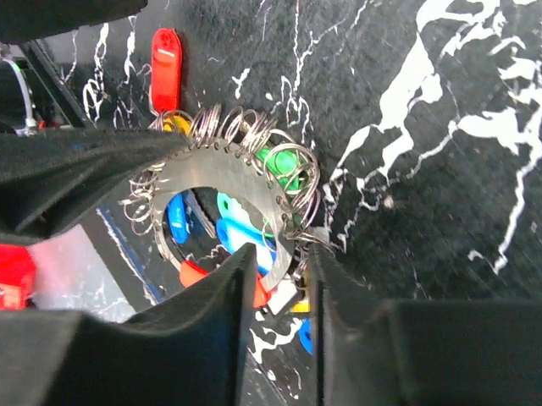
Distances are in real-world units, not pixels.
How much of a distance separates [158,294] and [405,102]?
0.252 meters

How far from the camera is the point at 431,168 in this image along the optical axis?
12.3 centimetres

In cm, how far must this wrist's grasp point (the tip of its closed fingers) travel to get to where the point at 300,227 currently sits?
1.9

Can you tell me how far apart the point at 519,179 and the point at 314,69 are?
0.085 metres

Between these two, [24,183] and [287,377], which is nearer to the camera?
[24,183]

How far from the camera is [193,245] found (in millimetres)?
243

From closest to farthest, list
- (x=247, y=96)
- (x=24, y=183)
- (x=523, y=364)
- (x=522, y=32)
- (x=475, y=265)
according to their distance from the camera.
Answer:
(x=523, y=364)
(x=522, y=32)
(x=475, y=265)
(x=24, y=183)
(x=247, y=96)

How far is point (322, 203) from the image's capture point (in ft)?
0.527

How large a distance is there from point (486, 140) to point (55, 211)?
18.0cm

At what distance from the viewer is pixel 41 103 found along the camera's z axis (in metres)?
0.355

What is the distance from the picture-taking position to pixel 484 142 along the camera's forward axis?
109mm

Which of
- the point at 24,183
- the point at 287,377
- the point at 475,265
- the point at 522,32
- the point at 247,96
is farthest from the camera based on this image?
the point at 287,377

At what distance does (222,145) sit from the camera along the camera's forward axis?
179 mm

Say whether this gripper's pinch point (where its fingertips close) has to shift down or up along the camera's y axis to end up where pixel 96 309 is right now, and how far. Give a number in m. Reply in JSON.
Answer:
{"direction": "down", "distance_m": 0.103}

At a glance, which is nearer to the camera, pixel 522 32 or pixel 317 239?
pixel 522 32

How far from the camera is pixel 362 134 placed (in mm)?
138

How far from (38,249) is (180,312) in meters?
0.565

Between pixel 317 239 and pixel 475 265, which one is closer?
pixel 475 265

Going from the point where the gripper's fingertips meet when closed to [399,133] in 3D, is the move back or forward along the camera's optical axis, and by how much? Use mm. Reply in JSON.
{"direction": "back", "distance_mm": 21}

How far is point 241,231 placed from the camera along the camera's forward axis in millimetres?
186

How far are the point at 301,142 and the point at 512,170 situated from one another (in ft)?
0.271

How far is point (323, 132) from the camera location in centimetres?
15.1

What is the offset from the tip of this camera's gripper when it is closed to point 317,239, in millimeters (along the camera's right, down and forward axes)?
(17, -3, 15)

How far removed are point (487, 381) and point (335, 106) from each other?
12.7 cm

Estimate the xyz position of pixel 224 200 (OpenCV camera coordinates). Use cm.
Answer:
(-2.3, -0.1, 19.0)

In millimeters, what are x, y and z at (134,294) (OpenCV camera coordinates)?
(-122, 82, 337)

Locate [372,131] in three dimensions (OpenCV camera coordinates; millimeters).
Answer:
(38, -27, 135)
